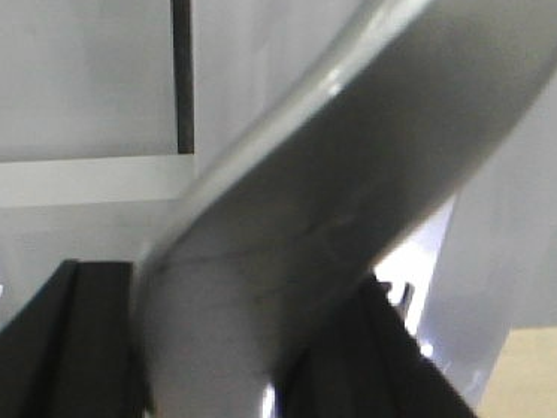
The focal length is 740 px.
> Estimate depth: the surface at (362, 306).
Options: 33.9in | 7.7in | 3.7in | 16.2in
3.7in
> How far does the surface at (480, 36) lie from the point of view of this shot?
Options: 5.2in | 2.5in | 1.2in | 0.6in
2.5in
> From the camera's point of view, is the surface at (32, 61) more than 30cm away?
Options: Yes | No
No
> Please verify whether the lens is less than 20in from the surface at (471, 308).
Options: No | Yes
Yes
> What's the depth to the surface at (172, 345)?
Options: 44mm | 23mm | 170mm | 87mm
87mm
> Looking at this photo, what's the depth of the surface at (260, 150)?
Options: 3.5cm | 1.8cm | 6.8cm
6.8cm
